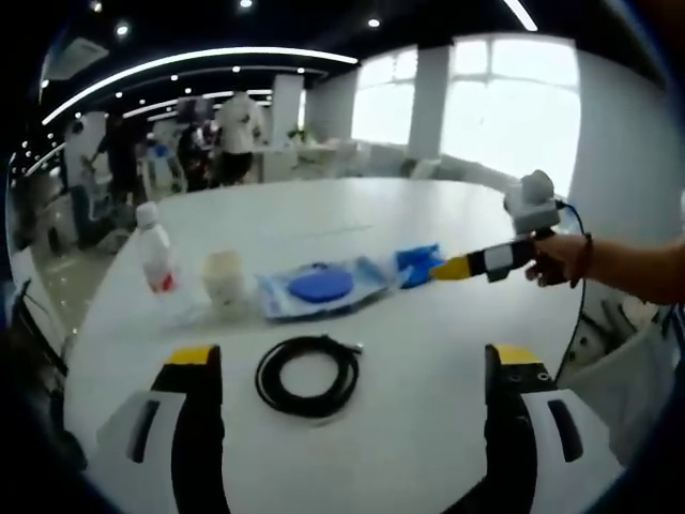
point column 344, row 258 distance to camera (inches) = 18.4
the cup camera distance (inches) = 10.1
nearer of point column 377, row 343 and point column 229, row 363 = point column 229, row 363
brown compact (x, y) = not in the image
